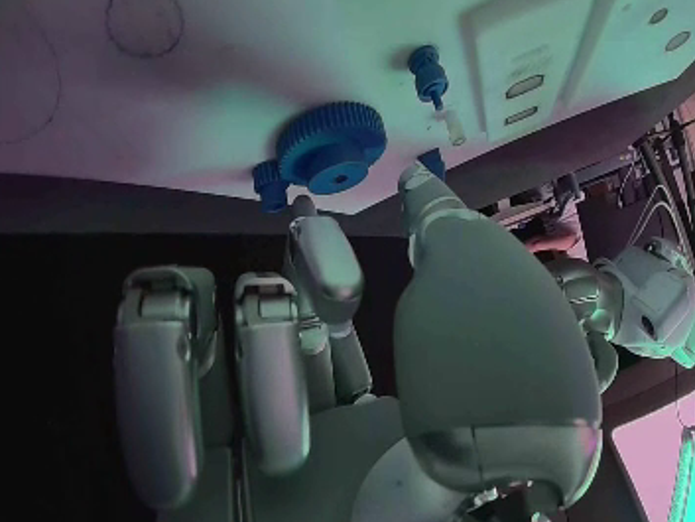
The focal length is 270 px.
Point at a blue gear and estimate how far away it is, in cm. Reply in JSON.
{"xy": [333, 148], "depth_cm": 12.5}
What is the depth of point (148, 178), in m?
0.108
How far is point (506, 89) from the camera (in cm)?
12.7
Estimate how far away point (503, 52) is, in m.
0.097
